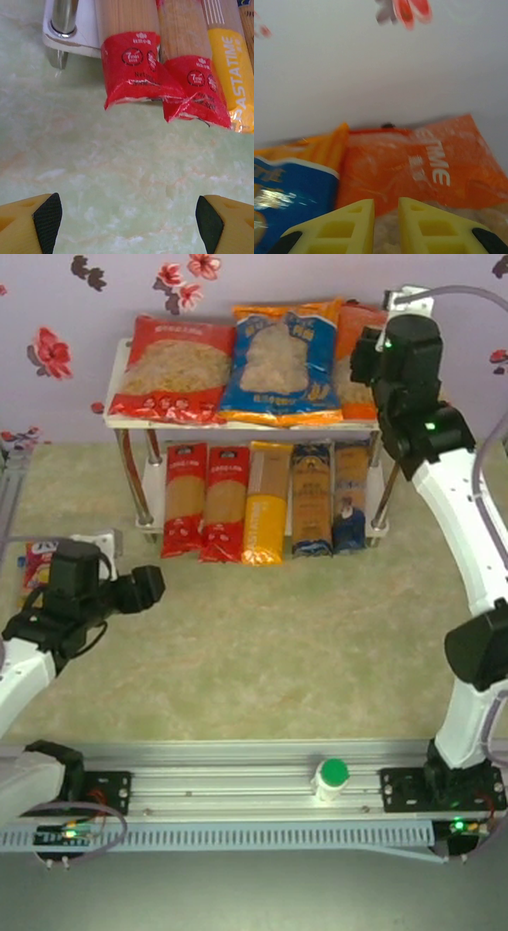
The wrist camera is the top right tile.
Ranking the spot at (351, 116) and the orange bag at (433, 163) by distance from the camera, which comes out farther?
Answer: The farther one is the spot at (351, 116).
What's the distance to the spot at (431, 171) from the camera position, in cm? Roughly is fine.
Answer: 17 centimetres or so.
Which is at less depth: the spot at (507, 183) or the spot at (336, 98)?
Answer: The spot at (507, 183), it seems.
